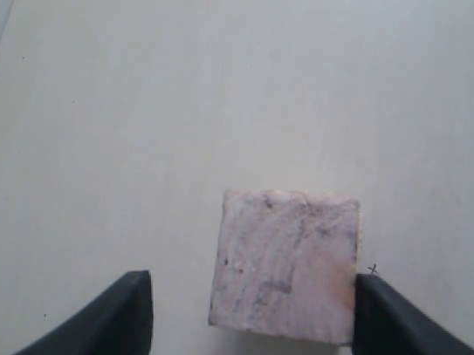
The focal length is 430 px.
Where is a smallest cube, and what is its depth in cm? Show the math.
Position in the image: (286, 266)
Endpoints: (279, 335), (297, 192)
Span in the image = √((297 - 279)² + (335 - 192)²) = 144 px
Real span ≈ 4.0 cm
Distance = focal length · real span / span in the image = 430 · 4.0 / 144 = 11.9 cm
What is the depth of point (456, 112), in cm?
35.4
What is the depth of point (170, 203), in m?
0.369
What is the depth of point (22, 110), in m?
0.410
